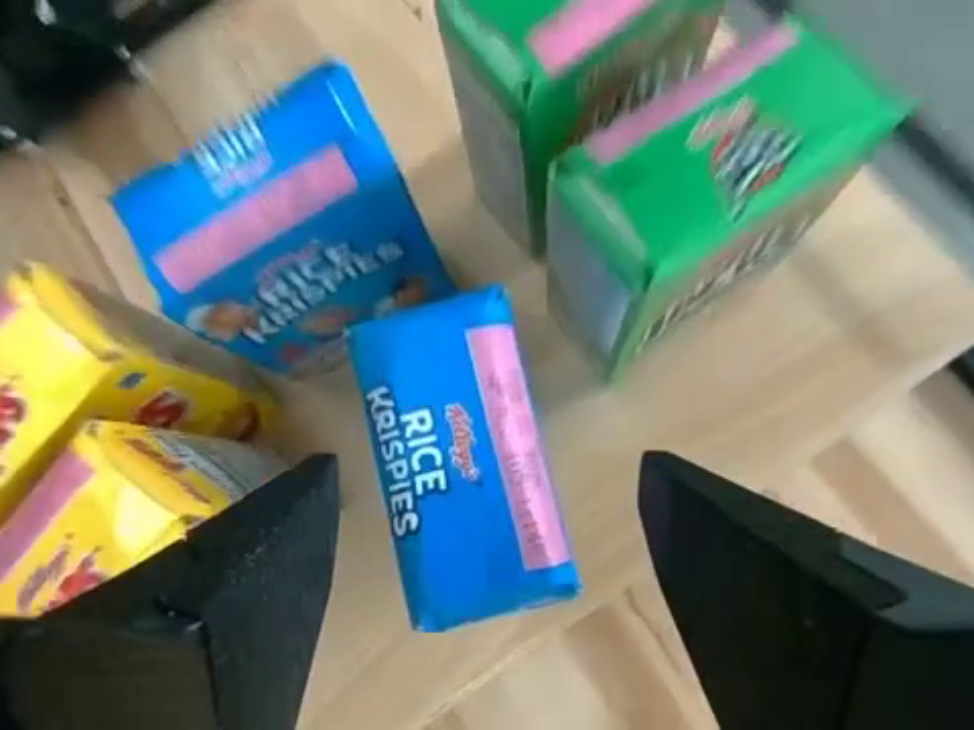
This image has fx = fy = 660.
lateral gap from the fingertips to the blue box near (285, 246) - left 4.9 cm
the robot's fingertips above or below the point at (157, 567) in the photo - above
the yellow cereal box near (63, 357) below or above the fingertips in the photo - above
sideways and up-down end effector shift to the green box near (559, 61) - right 2.0 cm, up 7.0 cm
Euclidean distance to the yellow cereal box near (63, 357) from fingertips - 12.0 cm
